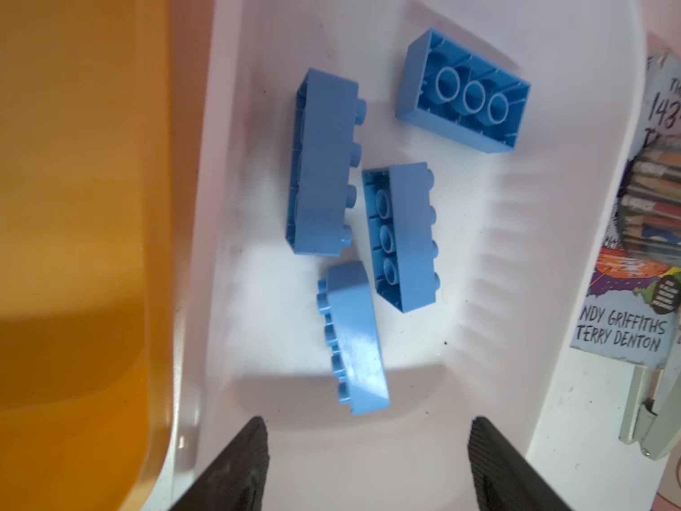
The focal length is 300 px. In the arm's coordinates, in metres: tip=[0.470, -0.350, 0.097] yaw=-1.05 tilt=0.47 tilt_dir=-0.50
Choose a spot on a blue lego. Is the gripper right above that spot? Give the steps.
Blue lego: at (463, 98)
Going straight down, the gripper lands at: (309, 334)
Gap right in the image ≈ 0.071 m
Gap up in the image ≈ 0.110 m
Image right, in the arm's axes = (cos(yaw), sin(yaw)) = (cos(-1.05), sin(-1.05)) = (0.498, -0.867)
Image up, in the arm's axes = (-sin(yaw), cos(yaw)) = (0.867, 0.498)
Move = gap right × image right + gap up × image up = 0.071 × (0.498, -0.867) + 0.110 × (0.867, 0.498) = (0.131, -0.007) m
Target = tip + move = (0.470, -0.350) + (0.131, -0.007) = (0.601, -0.357) m
Length of the move = √(0.131² + (-0.007)²) = 0.131 m
Lined up (within 0.02 m)? 0.131 ≥ 0.02, so no
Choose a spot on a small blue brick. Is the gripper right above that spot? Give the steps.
Small blue brick: at (344, 298)
Going straight down, the gripper lands at: (309, 334)
Gap right in the image ≈ 0.010 m
Gap up in the image ≈ 0.026 m
Image right, in the arm's axes = (cos(yaw), sin(yaw)) = (cos(-1.05), sin(-1.05)) = (0.498, -0.867)
Image up, in the arm's axes = (-sin(yaw), cos(yaw)) = (0.867, 0.498)
Move = gap right × image right + gap up × image up = 0.010 × (0.498, -0.867) + 0.026 × (0.867, 0.498) = (0.028, 0.004) m
Target = tip + move = (0.470, -0.350) + (0.028, 0.004) = (0.498, -0.346) m
Length of the move = √(0.028² + 0.004²) = 0.028 m
Lined up (within 0.02 m)? 0.028 ≥ 0.02, so no
